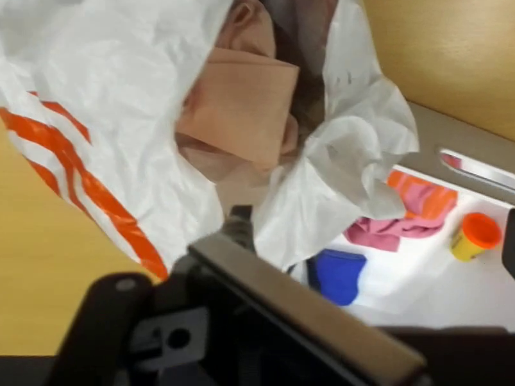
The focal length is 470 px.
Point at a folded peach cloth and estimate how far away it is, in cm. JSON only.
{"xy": [242, 104], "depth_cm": 41.2}
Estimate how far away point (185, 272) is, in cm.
11.4
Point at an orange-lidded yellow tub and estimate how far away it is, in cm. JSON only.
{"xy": [476, 234], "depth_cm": 58.6}
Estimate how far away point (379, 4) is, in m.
0.48
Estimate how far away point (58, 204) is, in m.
0.67
